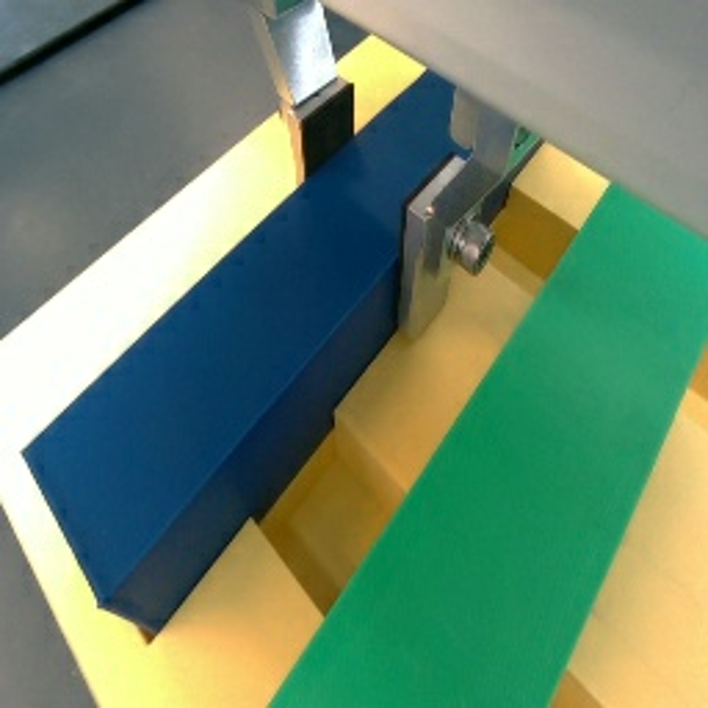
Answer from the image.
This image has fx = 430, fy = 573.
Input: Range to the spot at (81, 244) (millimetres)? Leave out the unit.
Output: 237
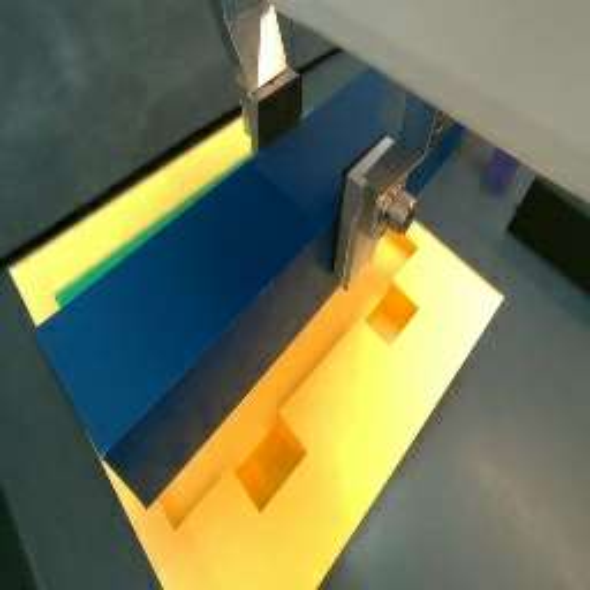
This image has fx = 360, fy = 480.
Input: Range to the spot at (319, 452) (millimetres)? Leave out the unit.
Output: 188
